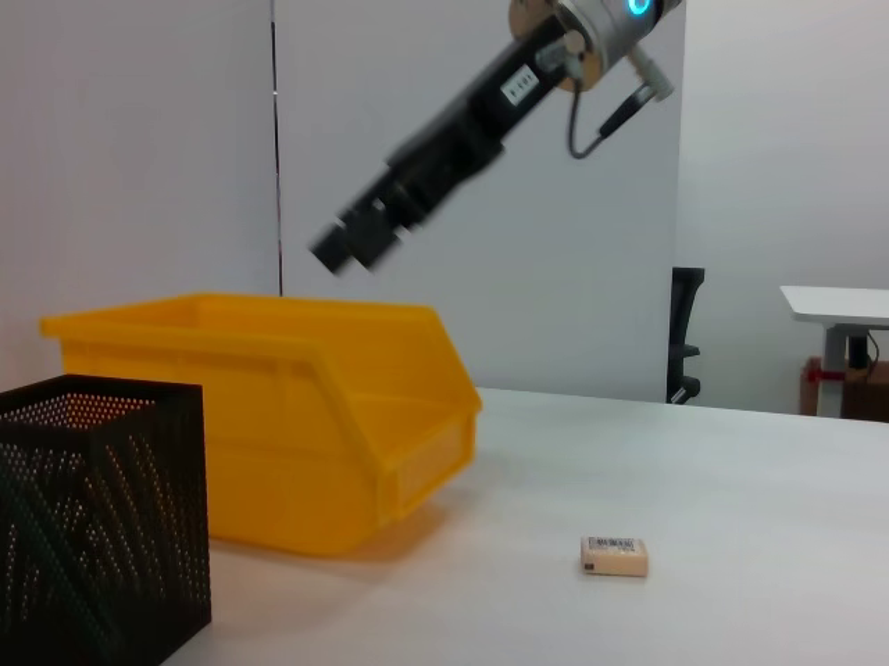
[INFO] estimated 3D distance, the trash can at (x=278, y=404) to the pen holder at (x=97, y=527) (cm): 12.7
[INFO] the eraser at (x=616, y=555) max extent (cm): 3.3
